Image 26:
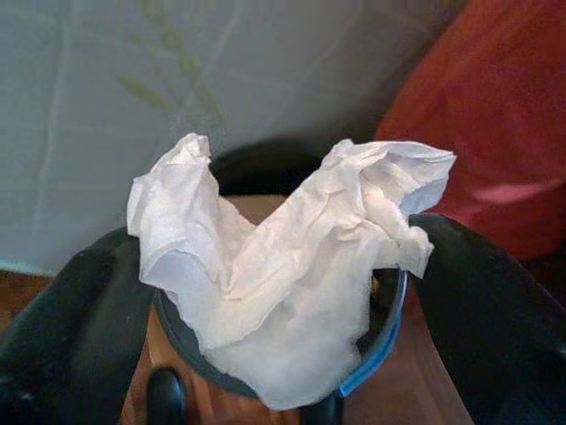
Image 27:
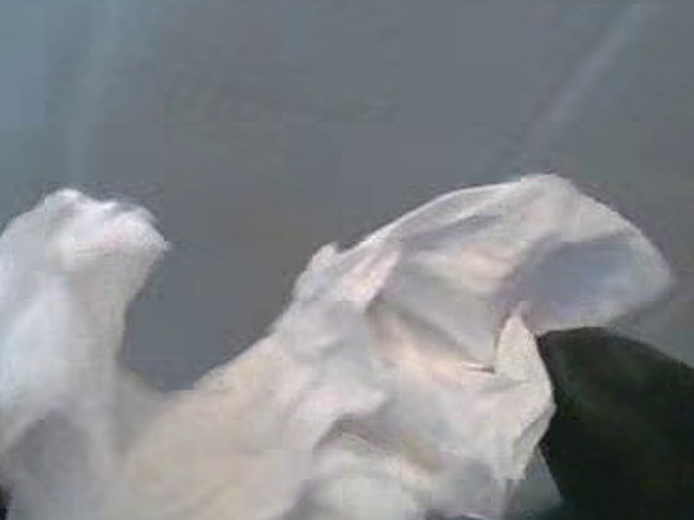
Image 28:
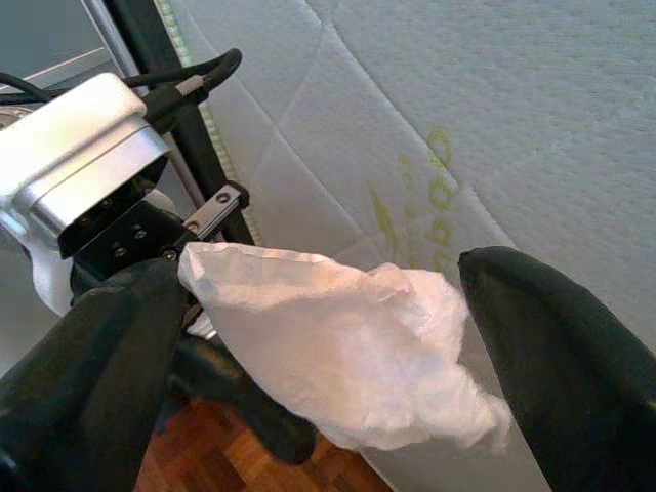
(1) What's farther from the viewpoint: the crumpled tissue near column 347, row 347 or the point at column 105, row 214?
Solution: The point at column 105, row 214
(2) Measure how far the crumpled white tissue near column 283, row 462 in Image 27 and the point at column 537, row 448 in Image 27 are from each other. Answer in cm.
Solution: 3.2 cm
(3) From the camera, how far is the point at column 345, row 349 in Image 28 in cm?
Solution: 9.9 cm
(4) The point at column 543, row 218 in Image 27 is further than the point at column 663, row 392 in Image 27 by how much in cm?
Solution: 2.4 cm
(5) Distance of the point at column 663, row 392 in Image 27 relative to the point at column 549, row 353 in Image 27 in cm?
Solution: 1.7 cm
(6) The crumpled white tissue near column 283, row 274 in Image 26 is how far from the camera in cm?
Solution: 9.0 cm
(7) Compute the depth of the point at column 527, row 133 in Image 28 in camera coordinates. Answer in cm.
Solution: 16.4 cm
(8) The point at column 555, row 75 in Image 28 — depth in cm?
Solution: 14.6 cm
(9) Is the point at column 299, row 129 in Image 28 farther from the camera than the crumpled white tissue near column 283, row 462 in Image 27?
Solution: Yes
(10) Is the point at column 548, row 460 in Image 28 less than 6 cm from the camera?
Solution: No
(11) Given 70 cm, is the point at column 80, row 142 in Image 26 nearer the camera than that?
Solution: Yes
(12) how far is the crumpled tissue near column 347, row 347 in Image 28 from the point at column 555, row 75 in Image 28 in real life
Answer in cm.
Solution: 12.2 cm
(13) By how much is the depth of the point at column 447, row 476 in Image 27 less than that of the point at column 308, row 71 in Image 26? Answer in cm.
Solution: 25.3 cm
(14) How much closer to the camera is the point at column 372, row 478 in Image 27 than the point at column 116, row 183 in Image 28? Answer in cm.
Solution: 2.5 cm
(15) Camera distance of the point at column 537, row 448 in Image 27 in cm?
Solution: 9.5 cm
